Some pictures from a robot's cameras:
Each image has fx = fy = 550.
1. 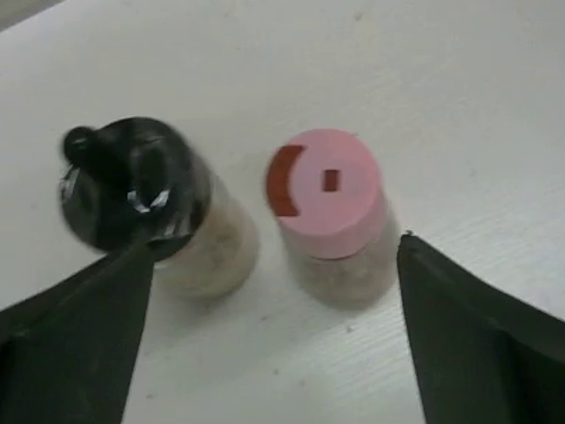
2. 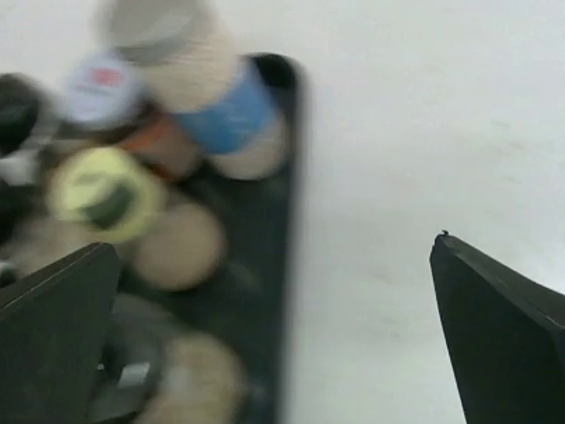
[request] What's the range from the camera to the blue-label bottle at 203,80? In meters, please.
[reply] about 0.311 metres
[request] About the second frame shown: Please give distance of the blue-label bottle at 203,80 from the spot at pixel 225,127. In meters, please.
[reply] about 0.041 metres
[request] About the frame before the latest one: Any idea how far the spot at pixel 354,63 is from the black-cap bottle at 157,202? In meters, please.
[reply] about 0.189 metres
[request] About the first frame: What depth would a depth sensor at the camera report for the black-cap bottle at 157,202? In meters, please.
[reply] about 0.227 metres
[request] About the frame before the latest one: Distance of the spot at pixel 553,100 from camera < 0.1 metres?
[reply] no
